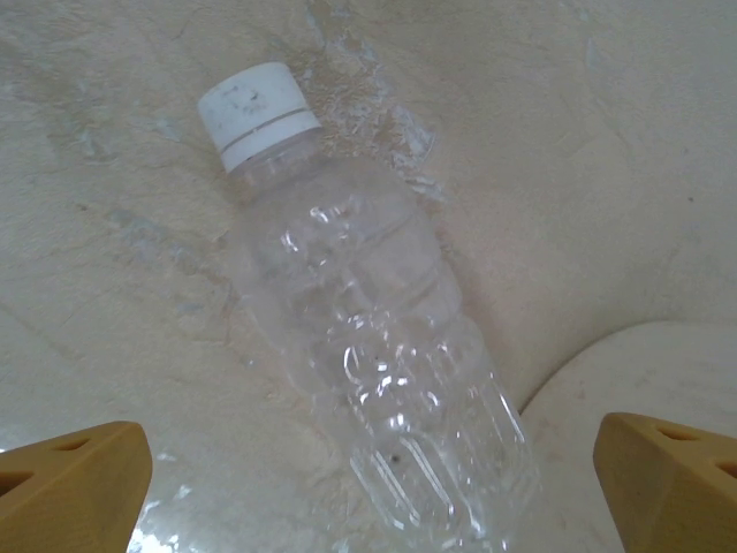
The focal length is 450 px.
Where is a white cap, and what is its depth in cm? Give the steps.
Location: (257, 108)
Endpoints: (210, 134), (300, 90)
Size in pixels = sqrt((300 - 210)^2 + (134 - 90)^2) = 100 px
Physical size ≈ 2.8 cm
Distance = focal length * physical size / size in pixels = 450 * 2.8 / 100 = 12.6 cm
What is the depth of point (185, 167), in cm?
15.7
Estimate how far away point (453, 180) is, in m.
0.190
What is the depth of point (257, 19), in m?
0.161
